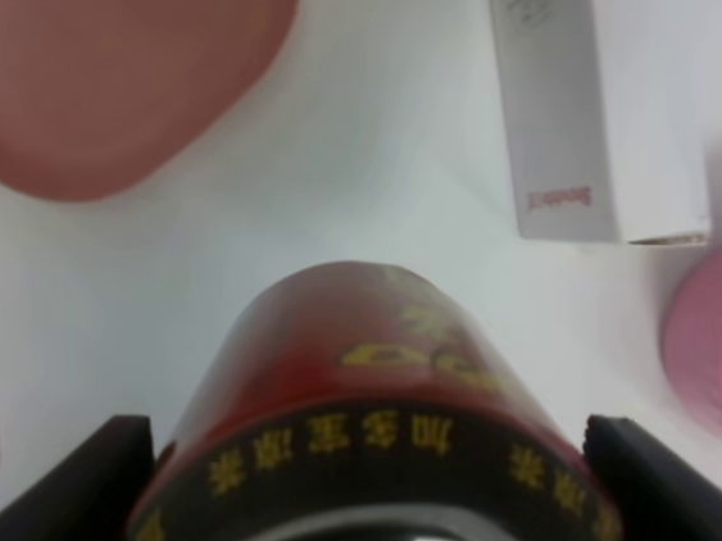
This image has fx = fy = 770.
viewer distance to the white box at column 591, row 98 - 21.9 centimetres.
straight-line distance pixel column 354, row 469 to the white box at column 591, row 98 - 16.9 centimetres.
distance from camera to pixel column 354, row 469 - 7.8 centimetres.
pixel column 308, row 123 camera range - 28.2 centimetres.
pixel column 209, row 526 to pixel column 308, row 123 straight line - 21.7 centimetres.
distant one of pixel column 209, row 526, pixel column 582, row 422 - Pixel column 582, row 422.
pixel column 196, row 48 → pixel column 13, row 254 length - 9.9 centimetres.
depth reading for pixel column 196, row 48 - 26.7 centimetres.
